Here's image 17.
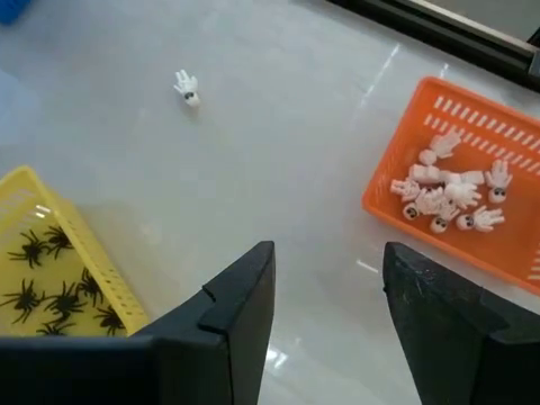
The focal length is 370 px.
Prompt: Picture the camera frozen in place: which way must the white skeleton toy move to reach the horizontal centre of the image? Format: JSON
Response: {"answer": "right"}

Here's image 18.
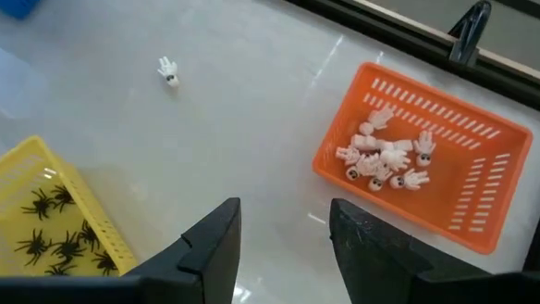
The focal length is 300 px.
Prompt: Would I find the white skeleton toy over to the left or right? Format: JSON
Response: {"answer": "left"}

